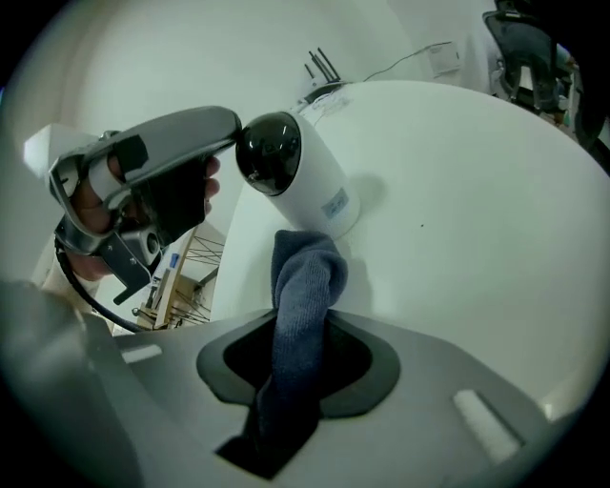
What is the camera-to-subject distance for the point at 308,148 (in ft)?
0.276

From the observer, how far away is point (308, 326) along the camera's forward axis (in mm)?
83

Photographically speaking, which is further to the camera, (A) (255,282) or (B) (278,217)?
(B) (278,217)

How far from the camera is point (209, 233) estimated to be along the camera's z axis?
53.71 inches

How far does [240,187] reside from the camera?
3.530ft

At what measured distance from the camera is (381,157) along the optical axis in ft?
0.486

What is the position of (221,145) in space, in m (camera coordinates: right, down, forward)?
(-0.053, -0.062, 0.078)

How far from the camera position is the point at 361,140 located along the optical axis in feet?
0.617

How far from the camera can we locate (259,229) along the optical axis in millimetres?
239

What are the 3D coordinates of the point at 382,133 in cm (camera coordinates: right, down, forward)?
(11.6, -15.3, 16.7)

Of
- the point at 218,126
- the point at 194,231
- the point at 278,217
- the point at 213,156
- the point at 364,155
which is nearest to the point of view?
the point at 218,126

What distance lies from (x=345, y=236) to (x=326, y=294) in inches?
2.34

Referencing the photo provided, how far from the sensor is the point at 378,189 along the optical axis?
132mm

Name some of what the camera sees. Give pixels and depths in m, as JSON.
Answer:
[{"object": "blue cloth", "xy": [306, 277], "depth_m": 0.097}]

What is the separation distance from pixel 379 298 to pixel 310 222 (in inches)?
3.21

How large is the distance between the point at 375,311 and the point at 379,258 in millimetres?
39

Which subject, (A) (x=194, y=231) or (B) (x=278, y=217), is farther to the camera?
(A) (x=194, y=231)

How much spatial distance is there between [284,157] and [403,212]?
10.3 centimetres
